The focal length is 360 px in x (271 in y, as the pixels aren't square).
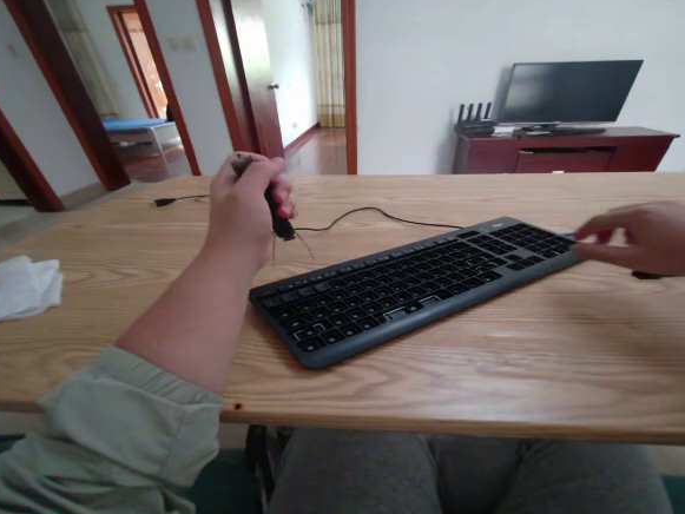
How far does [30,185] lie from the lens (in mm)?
2591

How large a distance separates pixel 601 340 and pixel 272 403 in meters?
0.30

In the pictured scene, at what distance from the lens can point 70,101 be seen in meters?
2.48

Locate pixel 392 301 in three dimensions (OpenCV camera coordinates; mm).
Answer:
(50, 60, 370)

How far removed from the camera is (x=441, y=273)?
41.5cm

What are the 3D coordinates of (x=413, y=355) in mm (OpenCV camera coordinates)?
(61, 113, 313)

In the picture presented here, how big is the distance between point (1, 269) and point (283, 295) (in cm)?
38.8

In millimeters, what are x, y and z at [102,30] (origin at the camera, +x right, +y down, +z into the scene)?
(-3091, -3827, 4753)

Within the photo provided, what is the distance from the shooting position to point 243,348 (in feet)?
1.07

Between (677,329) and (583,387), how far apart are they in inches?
6.03

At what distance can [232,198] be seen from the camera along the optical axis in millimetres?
271

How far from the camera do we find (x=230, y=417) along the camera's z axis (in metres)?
0.26

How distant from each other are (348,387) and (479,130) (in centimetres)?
247.7

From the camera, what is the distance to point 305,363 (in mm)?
302

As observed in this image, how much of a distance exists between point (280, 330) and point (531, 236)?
379 mm

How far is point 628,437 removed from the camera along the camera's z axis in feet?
0.81

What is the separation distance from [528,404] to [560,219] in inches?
17.95

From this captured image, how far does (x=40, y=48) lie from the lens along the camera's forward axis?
226.0 cm
